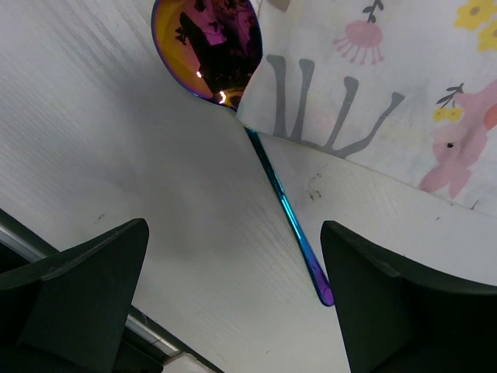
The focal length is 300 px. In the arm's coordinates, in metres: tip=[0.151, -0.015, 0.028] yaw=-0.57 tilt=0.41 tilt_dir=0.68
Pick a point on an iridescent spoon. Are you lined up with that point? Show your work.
Iridescent spoon: pixel (283, 203)
Spot straight below the gripper: (230, 205)
Offset right in the picture ≈ 0.029 m
Offset up in the picture ≈ -0.001 m
Picture right, in the arm's axes = (cos(yaw), sin(yaw)) = (cos(-0.57), sin(-0.57)) = (0.842, -0.540)
Picture up, in the arm's axes = (-sin(yaw), cos(yaw)) = (0.540, 0.842)
Move = offset right · picture right + offset up · picture up = 0.029 · (0.842, -0.540) + (-0.001) · (0.540, 0.842) = (0.024, -0.017) m
Target = tip + move = (0.151, -0.015) + (0.024, -0.017) = (0.175, -0.032) m
Distance to move = √(0.024² + (-0.017)²) = 0.029 m
Lined up (within 0.02 m)? 0.029 ≥ 0.02, so no
